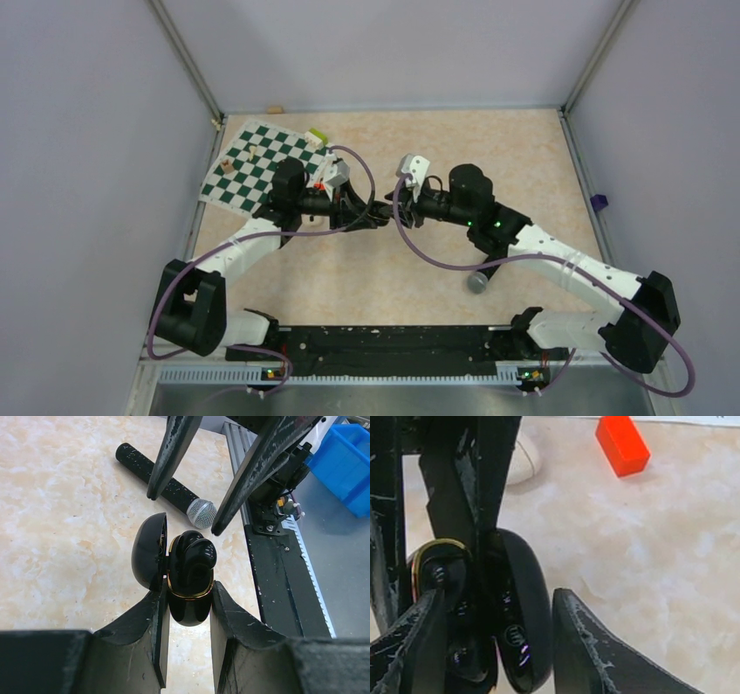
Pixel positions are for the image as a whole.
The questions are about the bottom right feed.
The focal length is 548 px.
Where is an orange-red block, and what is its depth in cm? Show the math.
Pixel: (622, 445)
Edges: (603, 453), (641, 434)
Size in the image = √((641 − 603)² + (453 − 434)²) = 42 px
Real size ≈ 3.5 cm
Depth = focal length × real size / size in the image = 548 × 3.5 / 42 = 45.7 cm
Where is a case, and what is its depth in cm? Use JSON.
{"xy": [466, 666], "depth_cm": 16.3}
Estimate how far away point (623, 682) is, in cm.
8.5
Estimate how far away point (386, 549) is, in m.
0.170
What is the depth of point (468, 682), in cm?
16.4
